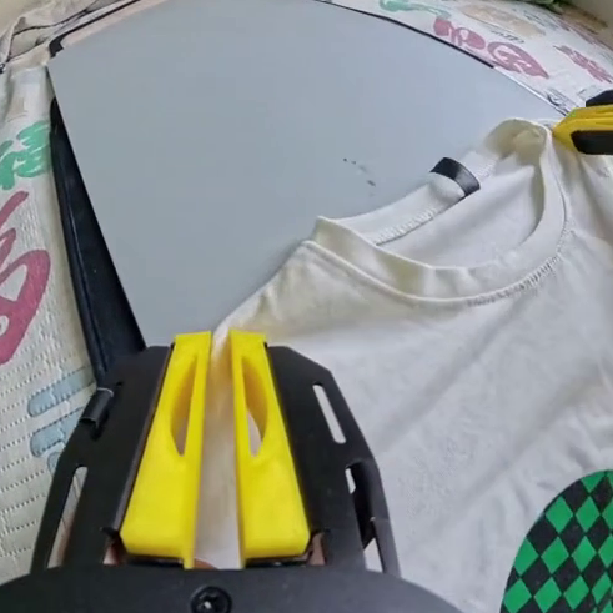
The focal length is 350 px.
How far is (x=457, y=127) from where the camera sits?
0.545 meters

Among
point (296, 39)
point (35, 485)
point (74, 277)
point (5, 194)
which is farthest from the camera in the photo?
point (296, 39)

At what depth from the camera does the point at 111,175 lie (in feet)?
1.711

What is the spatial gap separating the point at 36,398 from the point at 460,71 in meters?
1.000

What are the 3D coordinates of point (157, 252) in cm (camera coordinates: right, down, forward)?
(-19.8, -7.6, 44.2)

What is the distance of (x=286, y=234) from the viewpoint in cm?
44.6

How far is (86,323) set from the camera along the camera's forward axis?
40.2 centimetres

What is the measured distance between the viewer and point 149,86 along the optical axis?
647 millimetres

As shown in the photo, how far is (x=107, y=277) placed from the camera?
1.431ft

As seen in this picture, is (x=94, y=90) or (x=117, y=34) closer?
(x=94, y=90)

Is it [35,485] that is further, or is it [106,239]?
[106,239]

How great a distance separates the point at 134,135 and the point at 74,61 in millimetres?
652

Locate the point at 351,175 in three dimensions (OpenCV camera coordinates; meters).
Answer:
(0.069, -0.186, 0.491)

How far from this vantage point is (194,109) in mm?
587

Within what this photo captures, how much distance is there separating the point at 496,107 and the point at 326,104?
0.343 m

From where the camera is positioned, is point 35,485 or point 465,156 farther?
point 465,156

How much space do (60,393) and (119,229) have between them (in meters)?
0.258

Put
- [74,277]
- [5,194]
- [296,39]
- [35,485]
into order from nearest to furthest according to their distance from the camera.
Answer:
[35,485] < [74,277] < [5,194] < [296,39]

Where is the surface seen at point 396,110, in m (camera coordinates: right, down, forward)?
(0.170, -0.337, 0.563)

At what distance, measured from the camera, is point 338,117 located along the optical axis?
21.82 inches

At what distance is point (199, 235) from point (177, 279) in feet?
0.231

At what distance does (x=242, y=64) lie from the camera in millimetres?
657

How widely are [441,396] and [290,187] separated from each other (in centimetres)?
33.0
